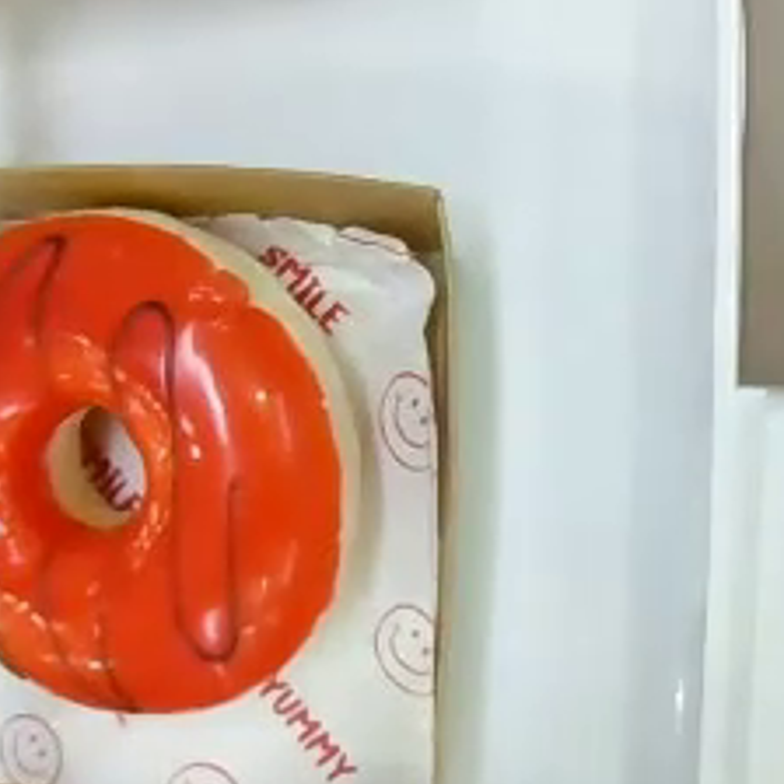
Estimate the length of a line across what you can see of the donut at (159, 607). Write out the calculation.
Real span ≈ 9.0 cm
Edge pixels: (127, 211), (127, 712)
Span in the image = 712 - 211 = 501 px
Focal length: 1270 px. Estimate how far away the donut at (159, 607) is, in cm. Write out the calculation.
Depth = focal length × real span / span in the image = 1270 × 9.0 / 501 = 22.8 cm
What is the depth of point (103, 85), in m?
0.241
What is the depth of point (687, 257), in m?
0.214
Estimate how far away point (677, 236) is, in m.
0.214
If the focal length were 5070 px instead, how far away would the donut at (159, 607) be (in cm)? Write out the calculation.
Depth = focal length × real span / span in the image = 5070 × 9.0 / 501 = 91.1 cm
